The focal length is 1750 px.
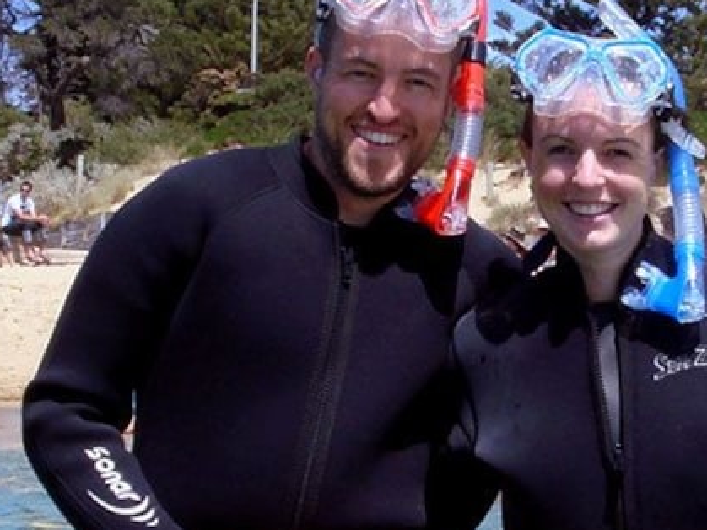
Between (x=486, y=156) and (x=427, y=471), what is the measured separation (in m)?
17.0

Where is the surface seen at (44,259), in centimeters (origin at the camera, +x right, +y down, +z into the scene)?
(-309, -6, 1770)

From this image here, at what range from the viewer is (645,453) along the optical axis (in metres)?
2.94

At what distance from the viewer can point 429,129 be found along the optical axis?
3097 mm

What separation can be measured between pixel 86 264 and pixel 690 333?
1050 mm

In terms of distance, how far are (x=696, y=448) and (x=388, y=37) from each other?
88 cm

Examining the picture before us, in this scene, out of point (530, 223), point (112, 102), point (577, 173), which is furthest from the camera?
point (112, 102)

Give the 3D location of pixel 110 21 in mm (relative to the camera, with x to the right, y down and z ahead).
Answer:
(-5819, -5850, 42495)

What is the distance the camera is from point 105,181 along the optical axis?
78.7 ft

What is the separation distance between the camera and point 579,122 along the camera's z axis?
2907 millimetres

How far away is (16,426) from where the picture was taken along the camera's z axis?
9.77 m

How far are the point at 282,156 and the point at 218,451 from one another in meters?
0.56

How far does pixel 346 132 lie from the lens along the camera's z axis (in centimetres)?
307

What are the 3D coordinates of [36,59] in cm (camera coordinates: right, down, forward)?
(-785, -508, 4397)

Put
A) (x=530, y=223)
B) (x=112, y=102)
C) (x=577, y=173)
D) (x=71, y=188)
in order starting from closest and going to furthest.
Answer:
(x=577, y=173), (x=530, y=223), (x=71, y=188), (x=112, y=102)

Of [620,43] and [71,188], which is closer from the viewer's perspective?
[620,43]

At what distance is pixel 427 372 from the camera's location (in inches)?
124

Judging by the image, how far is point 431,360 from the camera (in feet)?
10.3

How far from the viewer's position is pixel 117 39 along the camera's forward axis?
42128 mm

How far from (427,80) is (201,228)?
0.48 m

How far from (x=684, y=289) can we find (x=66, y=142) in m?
32.6

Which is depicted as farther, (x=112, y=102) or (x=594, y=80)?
(x=112, y=102)

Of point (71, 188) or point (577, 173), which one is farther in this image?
point (71, 188)
